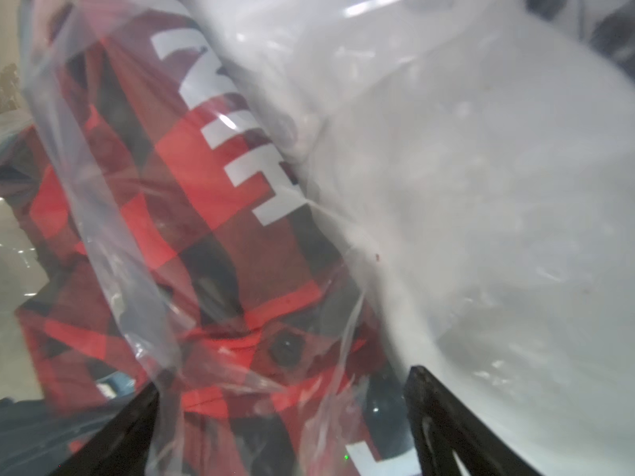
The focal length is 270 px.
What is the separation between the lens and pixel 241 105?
0.319 feet

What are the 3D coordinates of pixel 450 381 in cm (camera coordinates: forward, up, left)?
(10.5, -5.0, -4.9)

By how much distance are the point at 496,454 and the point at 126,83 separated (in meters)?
0.15

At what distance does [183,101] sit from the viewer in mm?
89

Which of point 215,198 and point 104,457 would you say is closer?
point 104,457

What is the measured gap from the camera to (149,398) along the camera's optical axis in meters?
0.07

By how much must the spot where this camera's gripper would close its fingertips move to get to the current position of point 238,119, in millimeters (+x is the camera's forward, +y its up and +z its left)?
(0, 90, 21)

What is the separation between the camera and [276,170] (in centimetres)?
10.3

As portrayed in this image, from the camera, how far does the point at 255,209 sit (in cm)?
10.3

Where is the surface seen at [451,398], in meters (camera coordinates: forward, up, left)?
(0.082, -0.043, -0.038)

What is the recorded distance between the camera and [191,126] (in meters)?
0.09

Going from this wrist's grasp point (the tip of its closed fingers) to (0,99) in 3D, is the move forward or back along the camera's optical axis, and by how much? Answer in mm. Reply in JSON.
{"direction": "forward", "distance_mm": 130}

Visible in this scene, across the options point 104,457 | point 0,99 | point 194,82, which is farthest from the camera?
point 0,99

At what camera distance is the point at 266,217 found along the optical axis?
0.10m

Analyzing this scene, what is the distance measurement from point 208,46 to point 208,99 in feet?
0.07

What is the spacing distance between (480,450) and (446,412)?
0.01 meters

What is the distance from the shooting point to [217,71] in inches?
3.65

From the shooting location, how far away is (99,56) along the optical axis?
89 millimetres

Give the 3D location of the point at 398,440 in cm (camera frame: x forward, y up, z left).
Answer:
(11.0, -7.5, -3.2)

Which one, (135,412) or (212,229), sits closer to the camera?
(135,412)

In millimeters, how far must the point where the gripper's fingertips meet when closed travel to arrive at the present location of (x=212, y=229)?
65

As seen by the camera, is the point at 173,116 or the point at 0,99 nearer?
the point at 173,116

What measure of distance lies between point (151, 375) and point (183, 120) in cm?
15.4

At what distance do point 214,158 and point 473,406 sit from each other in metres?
0.13

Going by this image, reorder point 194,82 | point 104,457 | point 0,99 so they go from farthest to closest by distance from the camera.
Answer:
point 0,99
point 194,82
point 104,457

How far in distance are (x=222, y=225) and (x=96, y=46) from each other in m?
0.07
